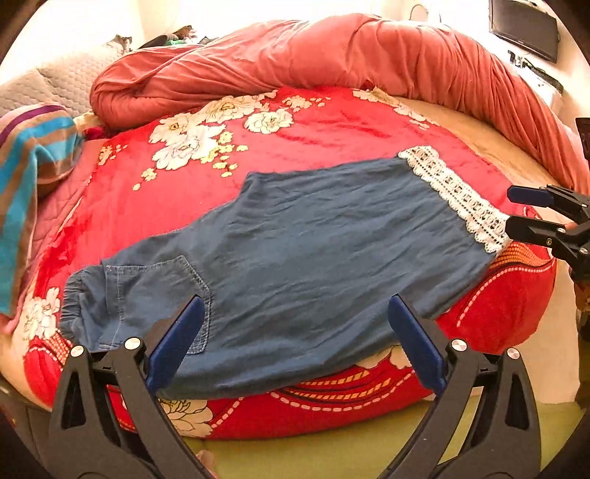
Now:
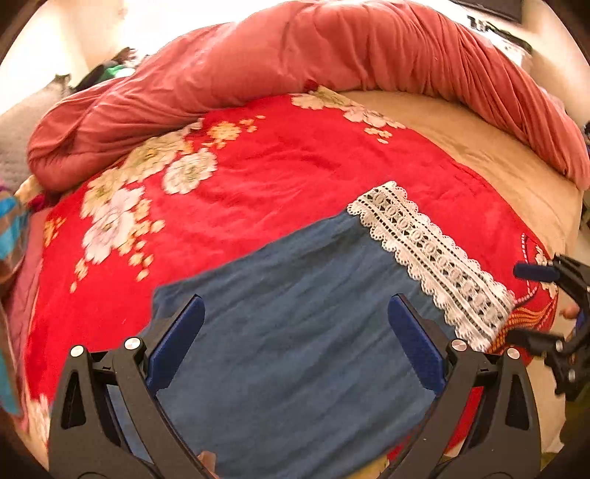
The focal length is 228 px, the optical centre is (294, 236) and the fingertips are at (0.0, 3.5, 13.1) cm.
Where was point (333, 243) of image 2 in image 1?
[390, 170]
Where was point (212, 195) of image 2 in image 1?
[292, 137]
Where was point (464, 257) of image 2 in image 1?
[477, 195]
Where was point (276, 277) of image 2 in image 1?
[350, 180]
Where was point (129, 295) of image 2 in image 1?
[211, 186]
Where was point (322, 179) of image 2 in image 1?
[377, 141]
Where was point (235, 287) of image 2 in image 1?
[318, 181]
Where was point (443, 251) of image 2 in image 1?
[463, 188]
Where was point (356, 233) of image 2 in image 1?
[404, 169]
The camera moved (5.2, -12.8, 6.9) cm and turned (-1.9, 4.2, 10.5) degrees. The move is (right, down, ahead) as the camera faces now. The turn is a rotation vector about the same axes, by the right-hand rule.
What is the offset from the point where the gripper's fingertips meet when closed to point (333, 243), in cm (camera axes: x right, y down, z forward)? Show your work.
In image 1: (390, 170)
Lens distortion: too large to triangulate
Estimated depth ≈ 22.1 cm
Right of the camera = (x - centre x) · depth / focal length = (333 - 294) · 22.1 / 228 = 3.8 cm
Down from the camera = (y - centre y) · depth / focal length = (243 - 236) · 22.1 / 228 = 0.7 cm
From the fingertips = (right, down, depth) - fingertips = (3.8, 0.7, 22.1) - (0.0, 3.5, 13.1) = (3.8, -2.8, 9.0) cm
Would closing now pinch that exact spot? no
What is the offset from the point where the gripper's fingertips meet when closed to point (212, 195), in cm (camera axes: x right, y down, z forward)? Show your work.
In image 1: (292, 137)
Lens distortion: too large to triangulate
Estimated depth ≈ 30.7 cm
Right of the camera ≈ -11.8 cm
Down from the camera ≈ -5.8 cm
From the fingertips = (right, down, depth) - fingertips = (-11.8, -5.8, 30.7) - (0.0, 3.5, 13.1) = (-11.8, -9.3, 17.6) cm
Would closing now pinch that exact spot? no
